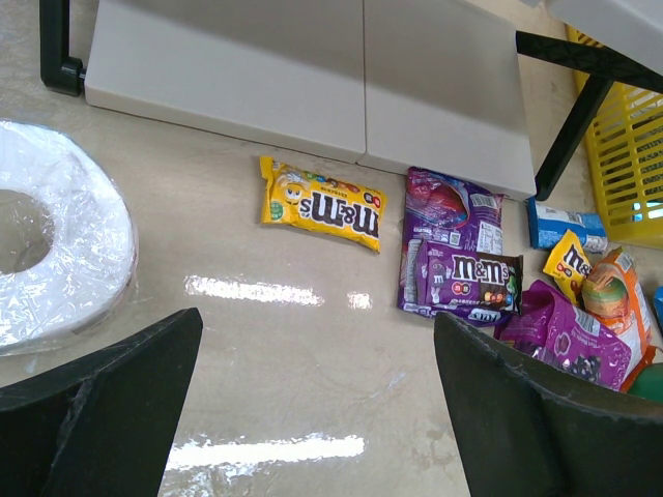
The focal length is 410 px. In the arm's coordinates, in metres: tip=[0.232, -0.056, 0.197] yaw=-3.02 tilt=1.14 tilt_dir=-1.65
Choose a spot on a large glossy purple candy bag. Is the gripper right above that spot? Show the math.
Large glossy purple candy bag: pixel (553, 331)
Where the gripper would land: (225, 339)
Error right in the image ≈ 0.299 m
Error up in the image ≈ 0.010 m
Image right, in the arm's axes = (cos(yaw), sin(yaw)) = (cos(-3.02), sin(-3.02)) = (-0.993, -0.121)
Image up, in the arm's axes = (-sin(yaw), cos(yaw)) = (0.121, -0.993)
Move = error right × image right + error up × image up = 0.299 × (-0.993, -0.121) + 0.010 × (0.121, -0.993) = (-0.296, -0.046) m
New position = tip + move = (0.232, -0.056) + (-0.296, -0.046) = (-0.064, -0.102) m
Distance to move = √((-0.296)² + (-0.046)²) = 0.300 m
Lined up (within 0.02 m)? 0.300 ≥ 0.02, so no
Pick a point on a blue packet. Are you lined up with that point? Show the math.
Blue packet: pixel (549, 223)
Where the gripper would land: (225, 339)
Error right in the image ≈ 0.368 m
Error up in the image ≈ 0.143 m
Image right, in the arm's axes = (cos(yaw), sin(yaw)) = (cos(-3.02), sin(-3.02)) = (-0.993, -0.121)
Image up, in the arm's axes = (-sin(yaw), cos(yaw)) = (0.121, -0.993)
Move = error right × image right + error up × image up = 0.368 × (-0.993, -0.121) + 0.143 × (0.121, -0.993) = (-0.348, -0.187) m
New position = tip + move = (0.232, -0.056) + (-0.348, -0.187) = (-0.116, -0.243) m
Distance to move = √((-0.348)² + (-0.187)²) = 0.395 m
Lined up (within 0.02 m)? 0.395 ≥ 0.02, so no
